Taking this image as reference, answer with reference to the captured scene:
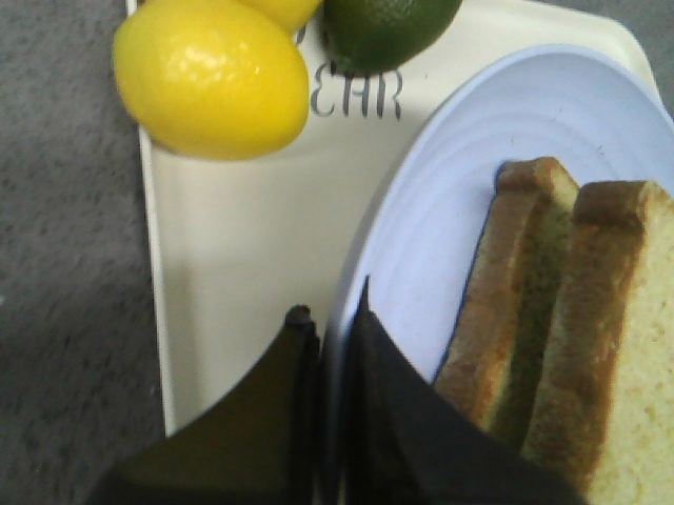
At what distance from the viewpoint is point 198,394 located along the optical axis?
195 millimetres

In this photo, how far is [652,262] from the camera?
142 mm

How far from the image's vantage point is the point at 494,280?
16.3 centimetres

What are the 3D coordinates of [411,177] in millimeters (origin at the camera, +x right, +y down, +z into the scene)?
(21, -15, 147)

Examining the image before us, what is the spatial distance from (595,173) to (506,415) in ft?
0.357

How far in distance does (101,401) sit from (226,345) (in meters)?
0.047

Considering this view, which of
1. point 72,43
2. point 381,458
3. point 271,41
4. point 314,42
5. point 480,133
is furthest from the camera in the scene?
point 314,42

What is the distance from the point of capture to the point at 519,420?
0.148m

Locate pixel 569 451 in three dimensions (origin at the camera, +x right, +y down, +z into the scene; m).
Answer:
(0.056, 0.054, 0.127)

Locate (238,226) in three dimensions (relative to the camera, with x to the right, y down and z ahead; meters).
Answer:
(-0.043, -0.001, 0.222)

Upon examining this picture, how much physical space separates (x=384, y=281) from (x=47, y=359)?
0.121 meters

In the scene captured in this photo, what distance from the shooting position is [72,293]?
0.187 m

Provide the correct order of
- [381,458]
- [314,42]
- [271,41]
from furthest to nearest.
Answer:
[314,42] > [271,41] > [381,458]

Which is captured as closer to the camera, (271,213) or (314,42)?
(271,213)

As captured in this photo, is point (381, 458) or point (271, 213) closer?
point (381, 458)

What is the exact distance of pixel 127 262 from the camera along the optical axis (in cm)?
19.9

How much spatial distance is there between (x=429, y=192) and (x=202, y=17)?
9.6 cm

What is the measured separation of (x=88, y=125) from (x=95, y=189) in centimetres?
2.7

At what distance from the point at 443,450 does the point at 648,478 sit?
0.107 m

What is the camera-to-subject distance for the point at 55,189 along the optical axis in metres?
0.195

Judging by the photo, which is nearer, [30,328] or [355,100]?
[30,328]

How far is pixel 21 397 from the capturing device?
0.172 m

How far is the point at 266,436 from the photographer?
65 mm
